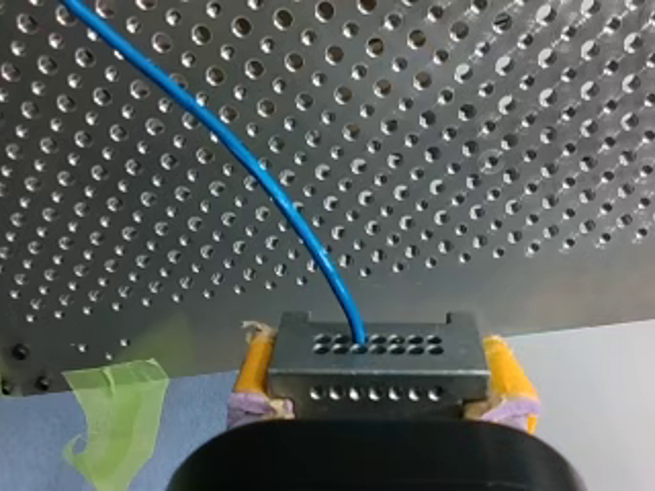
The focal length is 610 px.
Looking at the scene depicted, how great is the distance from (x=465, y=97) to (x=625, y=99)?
7.6cm

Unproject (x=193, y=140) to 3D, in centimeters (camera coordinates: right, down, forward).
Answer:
(-6.8, -5.4, 32.3)

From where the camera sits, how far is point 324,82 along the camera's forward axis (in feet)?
0.98

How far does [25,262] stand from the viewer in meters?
0.38

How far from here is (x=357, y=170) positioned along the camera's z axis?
32.6 cm

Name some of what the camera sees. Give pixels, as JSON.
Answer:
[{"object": "grey connector", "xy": [375, 342]}]

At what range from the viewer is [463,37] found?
0.924 ft

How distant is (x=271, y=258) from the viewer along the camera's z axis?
0.36 m

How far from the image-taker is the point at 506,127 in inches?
11.92

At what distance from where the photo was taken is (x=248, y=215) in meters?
0.34

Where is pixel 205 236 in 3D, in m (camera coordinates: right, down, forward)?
(-0.069, -0.005, 0.356)

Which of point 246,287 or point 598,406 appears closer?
point 246,287

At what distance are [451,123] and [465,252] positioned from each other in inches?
3.08

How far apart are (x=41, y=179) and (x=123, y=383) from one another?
15.0 centimetres

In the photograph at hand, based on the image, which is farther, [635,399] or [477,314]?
[635,399]

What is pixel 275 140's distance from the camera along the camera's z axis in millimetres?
323

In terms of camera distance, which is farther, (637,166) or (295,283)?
(295,283)

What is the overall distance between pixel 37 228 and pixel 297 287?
15.0cm
